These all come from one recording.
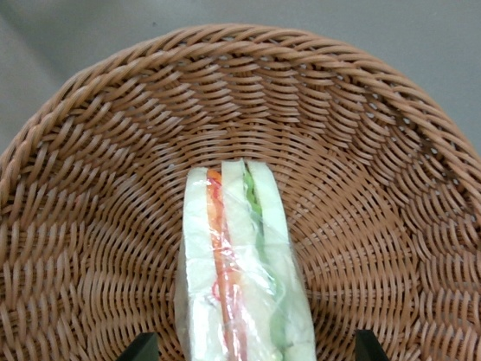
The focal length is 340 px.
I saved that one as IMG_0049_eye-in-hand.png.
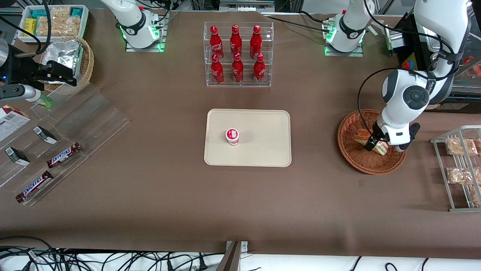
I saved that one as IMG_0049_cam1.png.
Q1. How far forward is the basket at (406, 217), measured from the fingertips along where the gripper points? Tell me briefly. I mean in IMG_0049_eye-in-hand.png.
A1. Roughly 0.052 metres.

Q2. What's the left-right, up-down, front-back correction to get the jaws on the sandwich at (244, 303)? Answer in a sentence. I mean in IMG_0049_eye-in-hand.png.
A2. Go 0.001 metres left, 0.024 metres up and 0.032 metres back.

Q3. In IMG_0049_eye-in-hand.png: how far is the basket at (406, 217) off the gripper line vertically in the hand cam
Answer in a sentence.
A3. Go 0.041 metres up.

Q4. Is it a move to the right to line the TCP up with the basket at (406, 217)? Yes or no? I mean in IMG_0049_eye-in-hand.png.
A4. yes

